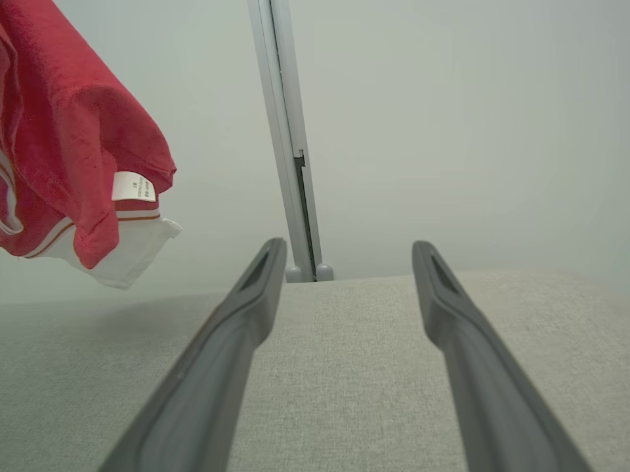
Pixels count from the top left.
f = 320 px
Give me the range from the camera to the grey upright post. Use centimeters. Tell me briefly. That's 61.8 centimetres.
